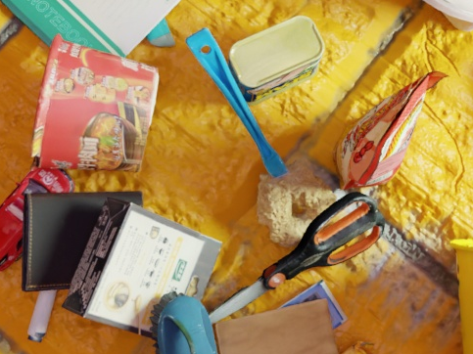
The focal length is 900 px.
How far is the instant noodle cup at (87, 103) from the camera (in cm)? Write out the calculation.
Endpoints: (96, 49), (71, 169)
Physical size ~ 12.3 cm
Size in pixels = sqrt((96 - 71)**2 + (169 - 49)**2) = 123 px
Distance = focal length * physical size / size in pixels = 900 * 12.3 / 123 = 90.0 cm
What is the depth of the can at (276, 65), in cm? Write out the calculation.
Endpoints: (236, 77), (322, 37)
Physical size ~ 10.0 cm
Size in pixels = sqrt((322 - 236)**2 + (77 - 37)**2) = 95 px
Distance = focal length * physical size / size in pixels = 900 * 10.0 / 95 = 94.7 cm
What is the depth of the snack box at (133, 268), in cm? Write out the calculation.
Endpoints: (85, 245), (203, 296)
Physical size ~ 12.6 cm
Size in pixels = sqrt((203 - 85)**2 + (296 - 245)**2) = 129 px
Distance = focal length * physical size / size in pixels = 900 * 12.6 / 129 = 87.9 cm
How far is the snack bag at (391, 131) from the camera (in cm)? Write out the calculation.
Endpoints: (431, 71), (373, 186)
Physical size ~ 12.5 cm
Size in pixels = sqrt((431 - 373)**2 + (186 - 71)**2) = 129 px
Distance = focal length * physical size / size in pixels = 900 * 12.5 / 129 = 87.2 cm
